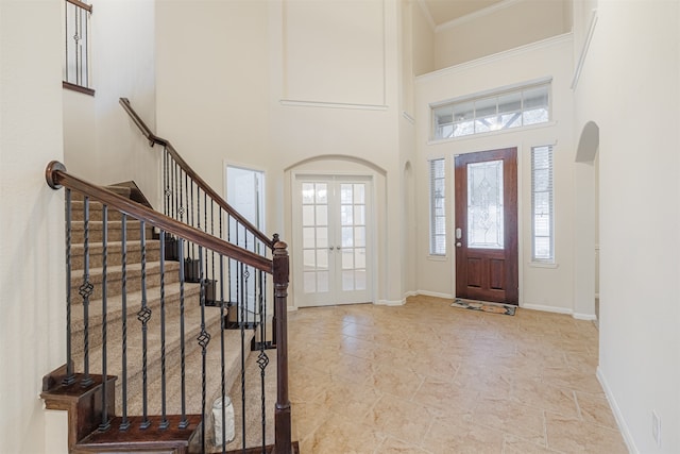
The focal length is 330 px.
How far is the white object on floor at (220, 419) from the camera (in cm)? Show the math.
Opposite edges: (222, 397), (226, 443)
Physical size ≈ 25.1 cm
Apparent size = sqrt((226 - 222)^2 + (443 - 397)^2) = 46 px
Distance = focal length * physical size / apparent size = 330 * 25.1 / 46 = 180.1 cm
